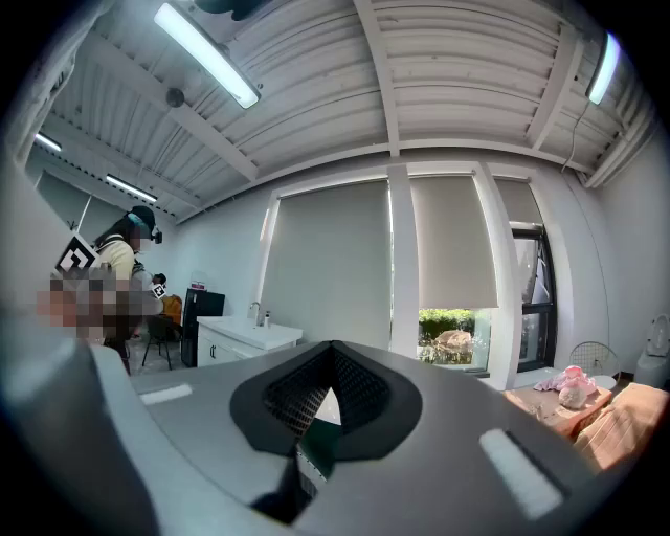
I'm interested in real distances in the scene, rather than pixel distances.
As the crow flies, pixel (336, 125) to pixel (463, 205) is 1.58 m.
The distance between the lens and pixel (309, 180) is 1.87 m.
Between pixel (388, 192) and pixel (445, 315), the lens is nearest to pixel (445, 315).
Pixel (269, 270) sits 1.94 m from the camera.
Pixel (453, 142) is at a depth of 1.13 m.
